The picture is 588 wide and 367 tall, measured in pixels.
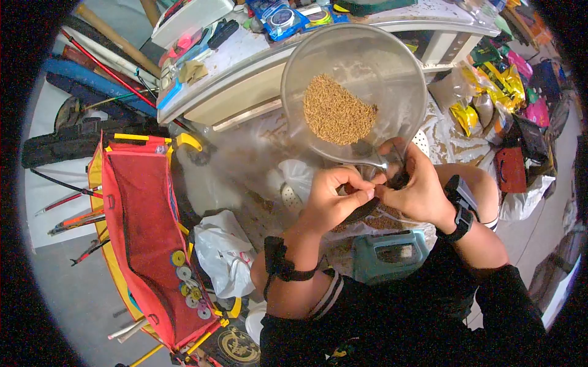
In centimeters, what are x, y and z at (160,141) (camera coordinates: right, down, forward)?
(-68.2, -17.8, 68.0)

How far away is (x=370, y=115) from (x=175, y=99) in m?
0.597

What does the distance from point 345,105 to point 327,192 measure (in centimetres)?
13.2

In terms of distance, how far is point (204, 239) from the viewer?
77.8cm

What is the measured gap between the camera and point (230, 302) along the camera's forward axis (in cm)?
79.0

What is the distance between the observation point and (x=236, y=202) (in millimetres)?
923

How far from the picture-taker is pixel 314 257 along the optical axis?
27.6 centimetres

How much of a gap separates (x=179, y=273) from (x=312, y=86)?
2.607ft

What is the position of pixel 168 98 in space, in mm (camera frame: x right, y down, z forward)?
(-468, -279, 473)

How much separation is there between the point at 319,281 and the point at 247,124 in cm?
79.8

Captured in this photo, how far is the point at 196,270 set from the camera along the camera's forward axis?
2.327ft

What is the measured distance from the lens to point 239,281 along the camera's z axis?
71.3 centimetres

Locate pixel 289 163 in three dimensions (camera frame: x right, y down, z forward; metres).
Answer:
(-0.054, -0.056, 0.663)

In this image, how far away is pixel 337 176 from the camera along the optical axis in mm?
245

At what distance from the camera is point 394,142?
0.223m

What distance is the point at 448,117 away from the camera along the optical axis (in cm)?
62.8

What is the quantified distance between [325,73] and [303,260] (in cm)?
28.6

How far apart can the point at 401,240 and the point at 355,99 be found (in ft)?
1.942
